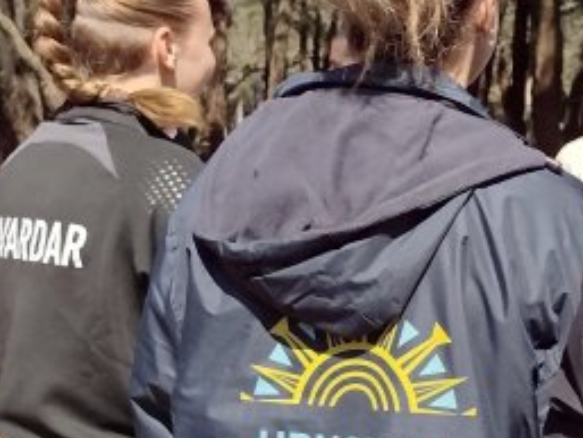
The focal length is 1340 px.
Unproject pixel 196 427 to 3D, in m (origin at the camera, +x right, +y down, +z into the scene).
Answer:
(-0.13, 0.28, 1.84)

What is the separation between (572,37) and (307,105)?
3172 centimetres

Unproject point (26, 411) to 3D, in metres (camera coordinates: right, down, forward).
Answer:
(-0.46, 0.34, 2.44)

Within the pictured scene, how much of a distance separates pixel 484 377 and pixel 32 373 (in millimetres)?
1004

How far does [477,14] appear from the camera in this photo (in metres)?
1.91

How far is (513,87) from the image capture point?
835 inches

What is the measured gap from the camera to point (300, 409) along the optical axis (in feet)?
5.80

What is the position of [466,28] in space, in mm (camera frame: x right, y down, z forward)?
(248, -272, 1891)

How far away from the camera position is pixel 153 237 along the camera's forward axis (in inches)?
94.8

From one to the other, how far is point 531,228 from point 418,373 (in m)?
0.24

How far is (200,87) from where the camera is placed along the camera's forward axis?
2.70 metres

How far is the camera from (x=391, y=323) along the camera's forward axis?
1.72 meters

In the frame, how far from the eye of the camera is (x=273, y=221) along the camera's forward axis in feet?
5.79

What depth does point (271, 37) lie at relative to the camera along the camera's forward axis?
87.2 feet

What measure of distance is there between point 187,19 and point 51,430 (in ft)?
2.63

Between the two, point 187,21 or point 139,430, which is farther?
point 187,21

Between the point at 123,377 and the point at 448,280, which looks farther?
the point at 123,377

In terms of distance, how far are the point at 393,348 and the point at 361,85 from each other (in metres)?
0.37

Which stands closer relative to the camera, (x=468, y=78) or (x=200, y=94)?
(x=468, y=78)

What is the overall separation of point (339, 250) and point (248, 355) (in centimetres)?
20

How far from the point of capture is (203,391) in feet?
6.01
